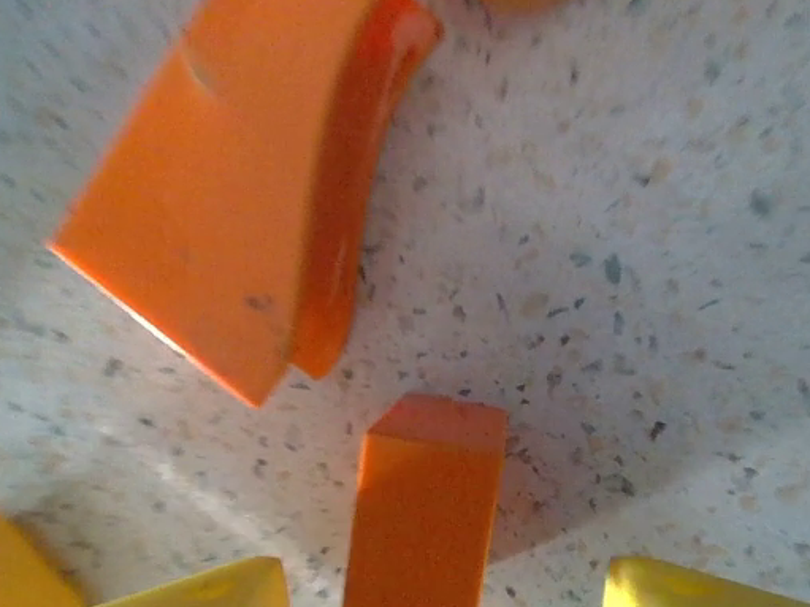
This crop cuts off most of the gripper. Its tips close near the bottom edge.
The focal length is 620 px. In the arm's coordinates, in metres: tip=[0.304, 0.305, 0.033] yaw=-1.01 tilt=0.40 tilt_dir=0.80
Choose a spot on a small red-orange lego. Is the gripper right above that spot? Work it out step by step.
Small red-orange lego: pixel (420, 528)
Where the gripper would land: (444, 587)
Gap right in the image ≈ -0.002 m
Gap up in the image ≈ 0.012 m
Image right, in the arm's axes = (cos(yaw), sin(yaw)) = (cos(-1.01), sin(-1.01)) = (0.532, -0.847)
Image up, in the arm's axes = (-sin(yaw), cos(yaw)) = (0.847, 0.532)
Move = gap right · image right + gap up · image up = -0.002 · (0.532, -0.847) + 0.012 · (0.847, 0.532) = (0.009, 0.008) m
Target = tip + move = (0.304, 0.305) + (0.009, 0.008) = (0.313, 0.313) m
Length of the move = √(0.009² + 0.008²) = 0.012 m
Lined up (within 0.02 m)? 0.012 < 0.02, so yes
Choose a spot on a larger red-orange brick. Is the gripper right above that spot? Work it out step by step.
Larger red-orange brick: pixel (229, 192)
Where the gripper would land: (444, 587)
Gap right in the image ≈ -0.028 m
Gap up in the image ≈ 0.058 m
Image right, in the arm's axes = (cos(yaw), sin(yaw)) = (cos(-1.01), sin(-1.01)) = (0.532, -0.847)
Image up, in the arm's axes = (-sin(yaw), cos(yaw)) = (0.847, 0.532)
Move = gap right · image right + gap up · image up = -0.028 · (0.532, -0.847) + 0.058 · (0.847, 0.532) = (0.034, 0.055) m
Target = tip + move = (0.304, 0.305) + (0.034, 0.055) = (0.338, 0.360) m
Length of the move = √(0.034² + 0.055²) = 0.065 m
Lined up (within 0.02 m)? 0.065 ≥ 0.02, so no
